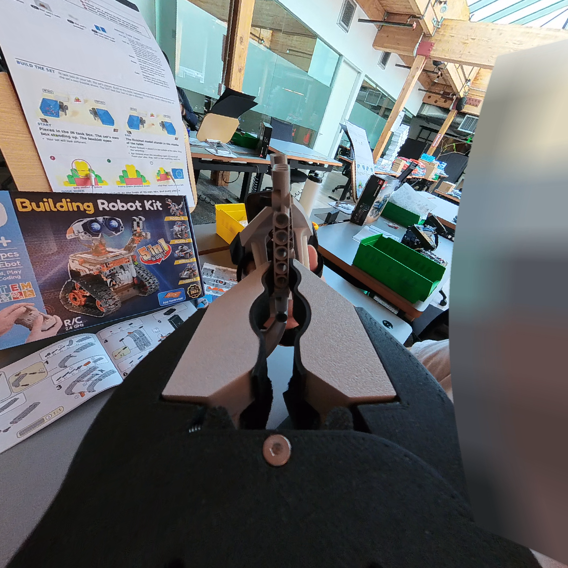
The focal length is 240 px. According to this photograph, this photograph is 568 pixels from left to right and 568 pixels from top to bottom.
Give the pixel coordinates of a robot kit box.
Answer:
(101, 255)

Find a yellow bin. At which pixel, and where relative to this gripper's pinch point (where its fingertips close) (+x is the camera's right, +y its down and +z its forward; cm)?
(229, 221), offset (-17.8, -18.9, 62.1)

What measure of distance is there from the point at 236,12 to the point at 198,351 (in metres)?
3.627

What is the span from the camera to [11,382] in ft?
1.109

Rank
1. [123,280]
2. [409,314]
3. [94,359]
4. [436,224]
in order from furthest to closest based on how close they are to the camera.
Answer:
[436,224]
[409,314]
[123,280]
[94,359]

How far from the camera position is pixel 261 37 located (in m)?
3.983

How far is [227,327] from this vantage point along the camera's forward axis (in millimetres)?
86

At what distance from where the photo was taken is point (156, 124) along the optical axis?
0.522 m

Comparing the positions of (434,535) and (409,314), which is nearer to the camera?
(434,535)

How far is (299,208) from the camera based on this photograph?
6.54 inches

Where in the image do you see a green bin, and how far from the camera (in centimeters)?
(396, 270), 82.1 centimeters

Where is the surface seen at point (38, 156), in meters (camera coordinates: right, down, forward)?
(-0.406, -0.210, 0.394)

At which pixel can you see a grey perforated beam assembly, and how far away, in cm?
[281,221], 11.2 cm

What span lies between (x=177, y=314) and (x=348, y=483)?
0.532 metres

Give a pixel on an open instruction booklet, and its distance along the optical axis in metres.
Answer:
(61,375), 0.354 metres

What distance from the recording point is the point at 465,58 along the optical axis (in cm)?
463.8

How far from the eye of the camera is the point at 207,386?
0.067 metres

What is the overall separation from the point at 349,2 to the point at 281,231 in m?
7.052

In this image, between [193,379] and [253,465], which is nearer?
[253,465]

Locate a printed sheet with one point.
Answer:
[92, 101]

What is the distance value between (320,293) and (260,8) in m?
5.690

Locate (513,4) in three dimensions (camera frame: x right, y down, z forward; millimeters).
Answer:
(4212, -5135, 4375)

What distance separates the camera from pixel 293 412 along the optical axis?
40.8 cm
